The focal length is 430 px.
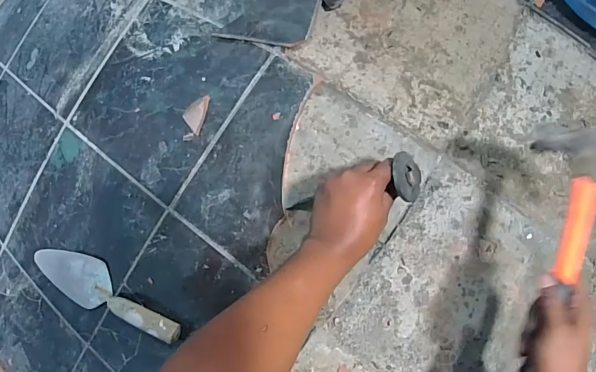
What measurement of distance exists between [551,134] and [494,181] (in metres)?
0.193

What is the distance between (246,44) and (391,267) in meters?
0.422

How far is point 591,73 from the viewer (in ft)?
1.846

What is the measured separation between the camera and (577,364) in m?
0.321

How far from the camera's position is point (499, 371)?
0.534 metres

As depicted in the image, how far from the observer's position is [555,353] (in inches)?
12.90

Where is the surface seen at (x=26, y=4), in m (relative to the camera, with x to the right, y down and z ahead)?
(-0.672, -0.481, 0.871)

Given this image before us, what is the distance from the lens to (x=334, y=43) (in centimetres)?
66.1

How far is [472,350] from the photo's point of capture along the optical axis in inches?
21.68

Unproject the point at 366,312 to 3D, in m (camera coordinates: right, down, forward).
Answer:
(0.099, 0.178, 0.593)

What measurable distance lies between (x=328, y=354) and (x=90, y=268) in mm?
432

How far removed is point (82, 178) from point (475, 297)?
69.4 centimetres

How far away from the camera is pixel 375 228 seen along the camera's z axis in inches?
18.52

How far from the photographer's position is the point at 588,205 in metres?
0.367

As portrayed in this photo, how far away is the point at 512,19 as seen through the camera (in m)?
0.605

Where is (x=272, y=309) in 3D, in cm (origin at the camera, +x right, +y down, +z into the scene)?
(-2.2, 10.9, 37.4)
